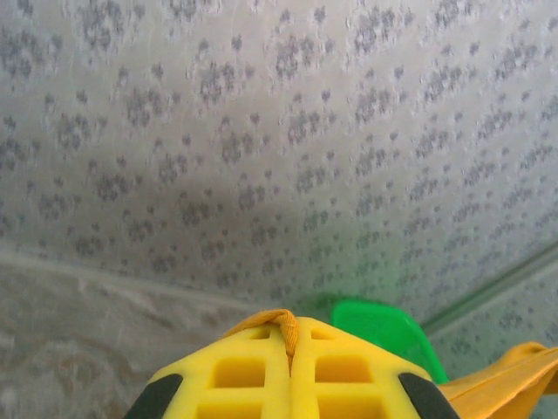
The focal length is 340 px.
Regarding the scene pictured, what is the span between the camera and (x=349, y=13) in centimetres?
33.9

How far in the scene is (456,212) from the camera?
1.899ft

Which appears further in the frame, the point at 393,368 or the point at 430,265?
the point at 430,265

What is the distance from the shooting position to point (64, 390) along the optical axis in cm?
40.9

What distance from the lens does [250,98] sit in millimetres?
386

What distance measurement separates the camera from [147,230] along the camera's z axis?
50.6 centimetres

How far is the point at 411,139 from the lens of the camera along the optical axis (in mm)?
458

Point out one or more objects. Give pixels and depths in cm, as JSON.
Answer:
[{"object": "t-shirt", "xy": [281, 324], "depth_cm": 8.4}, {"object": "basket", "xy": [384, 332], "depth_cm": 75.1}]

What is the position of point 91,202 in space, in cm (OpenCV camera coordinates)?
(-25.7, -1.1, 45.6)

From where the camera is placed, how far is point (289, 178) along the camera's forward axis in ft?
1.564

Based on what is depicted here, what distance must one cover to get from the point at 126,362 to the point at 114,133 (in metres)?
0.309

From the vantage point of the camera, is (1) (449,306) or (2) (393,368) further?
(1) (449,306)

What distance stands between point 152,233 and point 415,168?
1.313ft

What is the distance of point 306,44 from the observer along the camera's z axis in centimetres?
35.4

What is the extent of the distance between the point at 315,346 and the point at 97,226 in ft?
1.630

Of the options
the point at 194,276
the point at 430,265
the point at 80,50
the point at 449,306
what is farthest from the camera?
the point at 449,306

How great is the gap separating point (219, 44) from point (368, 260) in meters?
0.456

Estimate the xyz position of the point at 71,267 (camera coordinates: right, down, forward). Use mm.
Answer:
(-320, 87, 512)
